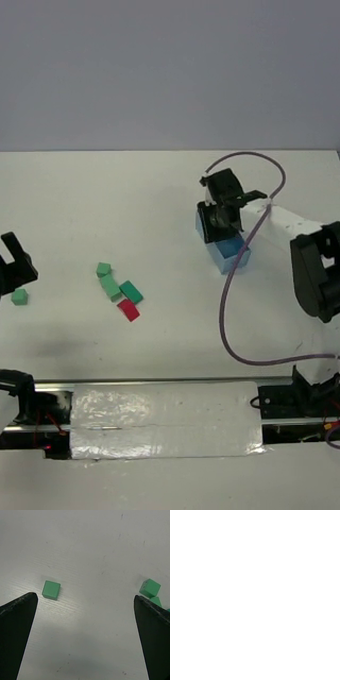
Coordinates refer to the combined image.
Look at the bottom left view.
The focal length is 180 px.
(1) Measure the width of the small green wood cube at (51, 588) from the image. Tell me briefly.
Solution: About 3.0 cm across.
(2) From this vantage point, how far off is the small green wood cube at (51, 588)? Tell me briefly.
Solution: Approximately 34.3 cm.
